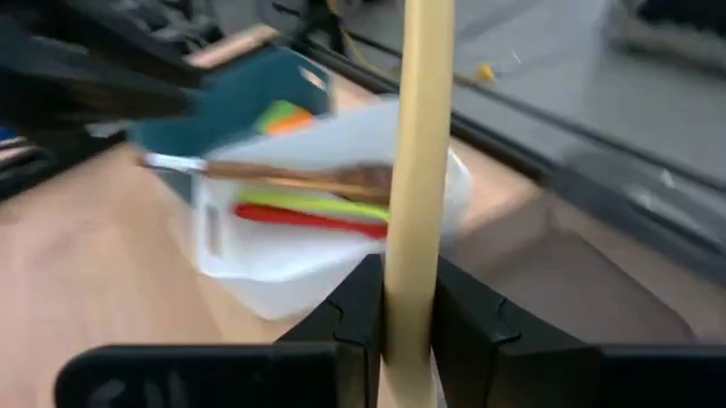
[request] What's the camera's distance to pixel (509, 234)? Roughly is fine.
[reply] 0.30 meters
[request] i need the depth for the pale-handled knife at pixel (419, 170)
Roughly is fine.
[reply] 0.08 meters
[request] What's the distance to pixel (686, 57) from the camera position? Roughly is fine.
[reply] 1.87 meters
